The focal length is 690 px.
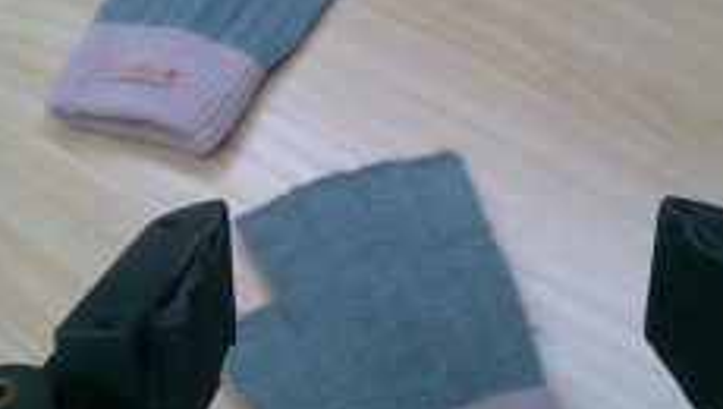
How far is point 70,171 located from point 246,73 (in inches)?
3.30

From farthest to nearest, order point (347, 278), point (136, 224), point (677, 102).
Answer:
1. point (677, 102)
2. point (136, 224)
3. point (347, 278)

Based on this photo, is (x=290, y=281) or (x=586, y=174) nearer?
(x=290, y=281)

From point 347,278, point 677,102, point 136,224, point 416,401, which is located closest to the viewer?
point 416,401

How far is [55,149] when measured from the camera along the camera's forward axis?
0.294m

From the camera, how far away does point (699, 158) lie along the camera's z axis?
28.0 centimetres

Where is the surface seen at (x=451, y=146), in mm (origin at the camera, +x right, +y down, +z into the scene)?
(38, -25, 288)

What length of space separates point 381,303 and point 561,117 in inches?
4.65

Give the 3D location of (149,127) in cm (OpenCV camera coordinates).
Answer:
(-8.7, -3.2, 28.3)

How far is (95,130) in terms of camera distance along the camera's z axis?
0.977 feet

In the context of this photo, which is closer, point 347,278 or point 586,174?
point 347,278

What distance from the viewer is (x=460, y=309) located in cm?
24.1

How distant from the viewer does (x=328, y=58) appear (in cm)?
31.4

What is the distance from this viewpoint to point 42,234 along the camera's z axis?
0.899 feet

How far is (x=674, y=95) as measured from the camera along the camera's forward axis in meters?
0.297

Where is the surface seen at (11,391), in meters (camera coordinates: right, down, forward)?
(-0.033, 0.018, 0.066)

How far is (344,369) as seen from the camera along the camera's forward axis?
0.231 m

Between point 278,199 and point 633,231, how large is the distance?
13.9cm

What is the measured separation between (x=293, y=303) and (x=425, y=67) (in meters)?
0.128

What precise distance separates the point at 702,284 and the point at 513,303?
16.0cm

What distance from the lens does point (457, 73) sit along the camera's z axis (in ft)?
1.008

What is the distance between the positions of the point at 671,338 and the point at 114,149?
25.2 cm

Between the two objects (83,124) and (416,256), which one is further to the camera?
(83,124)
